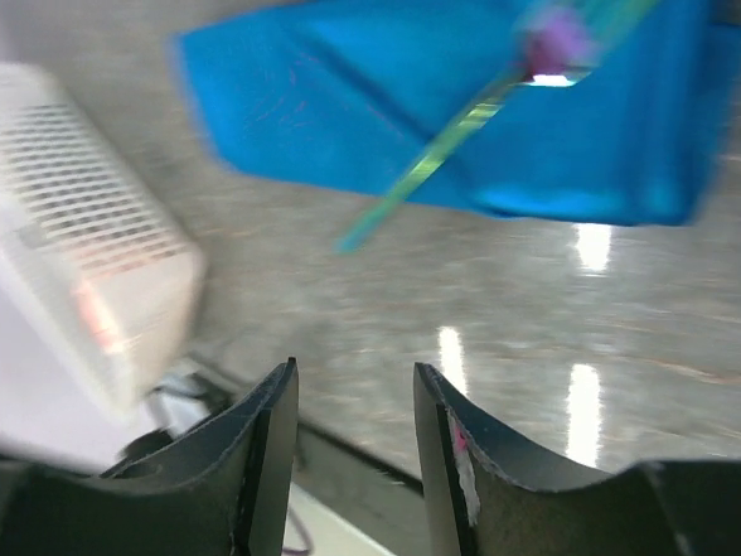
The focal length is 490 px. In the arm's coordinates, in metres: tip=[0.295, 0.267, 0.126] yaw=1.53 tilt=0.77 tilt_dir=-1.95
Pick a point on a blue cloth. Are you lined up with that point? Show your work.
Blue cloth: pixel (327, 93)
Where the gripper would land if it went straight down: (527, 240)
Error right in the picture ≈ -0.097 m
Error up in the picture ≈ 0.050 m
Picture right, in the arm's axes = (cos(yaw), sin(yaw)) = (cos(1.53), sin(1.53)) = (0.041, 0.999)
Picture up, in the arm's axes = (-sin(yaw), cos(yaw)) = (-0.999, 0.041)
Move = error right × picture right + error up × picture up = -0.097 × (0.041, 0.999) + 0.050 × (-0.999, 0.041) = (-0.054, -0.095) m
New position = tip + move = (0.295, 0.267) + (-0.054, -0.095) = (0.241, 0.172) m
Length of the move = √((-0.054)² + (-0.095)²) = 0.109 m
Lined up (within 0.02 m)? 0.109 ≥ 0.02, so no
